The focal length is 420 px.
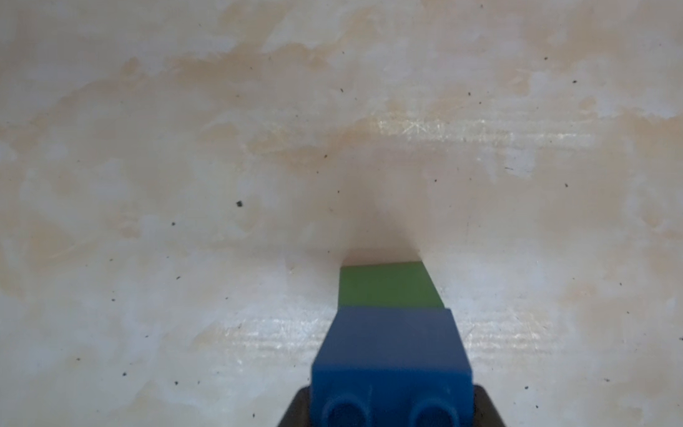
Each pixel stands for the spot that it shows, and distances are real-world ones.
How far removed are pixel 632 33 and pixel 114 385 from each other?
0.229m

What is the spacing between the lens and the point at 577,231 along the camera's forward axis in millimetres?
156

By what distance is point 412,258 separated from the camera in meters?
0.160

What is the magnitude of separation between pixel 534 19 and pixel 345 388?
5.23 inches

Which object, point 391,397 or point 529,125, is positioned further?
point 529,125

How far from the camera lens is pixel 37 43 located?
0.149m

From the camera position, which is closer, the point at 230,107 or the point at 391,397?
the point at 391,397

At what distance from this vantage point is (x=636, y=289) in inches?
6.31

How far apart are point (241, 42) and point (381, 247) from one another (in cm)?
8.5

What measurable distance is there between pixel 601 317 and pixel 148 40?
0.196m

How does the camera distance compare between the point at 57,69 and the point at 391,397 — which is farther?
the point at 57,69

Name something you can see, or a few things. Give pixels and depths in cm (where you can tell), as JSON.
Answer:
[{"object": "blue brick", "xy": [391, 350], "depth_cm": 9.2}, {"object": "green brick", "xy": [384, 284]}]

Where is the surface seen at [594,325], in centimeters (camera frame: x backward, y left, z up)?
(-16.4, -10.3, -4.2)

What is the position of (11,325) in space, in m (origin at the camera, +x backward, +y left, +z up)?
(-0.169, 0.116, -0.036)

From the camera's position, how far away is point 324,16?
0.143 m

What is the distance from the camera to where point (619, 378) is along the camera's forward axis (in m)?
0.168

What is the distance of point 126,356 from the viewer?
17.0 cm

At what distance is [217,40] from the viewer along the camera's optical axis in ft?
0.480
